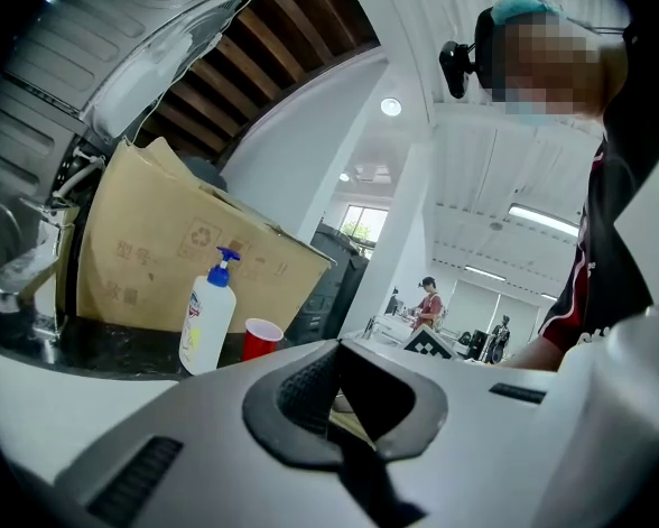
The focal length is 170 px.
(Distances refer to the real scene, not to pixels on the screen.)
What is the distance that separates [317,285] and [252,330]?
0.77m

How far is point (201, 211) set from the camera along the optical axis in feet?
0.75

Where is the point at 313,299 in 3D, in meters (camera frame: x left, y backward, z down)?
(0.102, -1.047, 0.226)

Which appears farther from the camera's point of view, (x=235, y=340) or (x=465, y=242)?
(x=465, y=242)

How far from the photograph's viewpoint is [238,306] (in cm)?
35.1

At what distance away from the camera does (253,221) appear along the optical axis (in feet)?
0.99

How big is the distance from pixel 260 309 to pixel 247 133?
2.30 meters

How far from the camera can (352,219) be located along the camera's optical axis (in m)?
4.63

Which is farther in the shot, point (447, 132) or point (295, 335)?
point (447, 132)

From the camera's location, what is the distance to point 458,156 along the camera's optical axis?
5.015 feet

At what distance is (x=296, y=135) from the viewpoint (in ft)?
3.19

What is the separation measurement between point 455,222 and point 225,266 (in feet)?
11.92

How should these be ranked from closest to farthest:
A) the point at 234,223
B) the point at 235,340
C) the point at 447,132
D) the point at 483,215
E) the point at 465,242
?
1. the point at 234,223
2. the point at 235,340
3. the point at 447,132
4. the point at 483,215
5. the point at 465,242

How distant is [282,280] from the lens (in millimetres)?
416

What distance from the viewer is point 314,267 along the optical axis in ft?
1.57

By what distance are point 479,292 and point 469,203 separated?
3.39 metres

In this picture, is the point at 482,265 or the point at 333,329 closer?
the point at 333,329

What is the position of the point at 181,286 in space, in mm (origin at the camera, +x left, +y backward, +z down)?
(261, -242, 41)

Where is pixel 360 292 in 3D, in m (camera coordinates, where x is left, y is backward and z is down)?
(-0.257, -1.390, 0.235)

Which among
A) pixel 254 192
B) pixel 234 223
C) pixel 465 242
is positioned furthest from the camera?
pixel 465 242

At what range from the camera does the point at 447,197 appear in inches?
92.33

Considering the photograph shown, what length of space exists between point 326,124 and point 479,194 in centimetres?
242.3

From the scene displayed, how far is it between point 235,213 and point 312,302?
0.84 metres
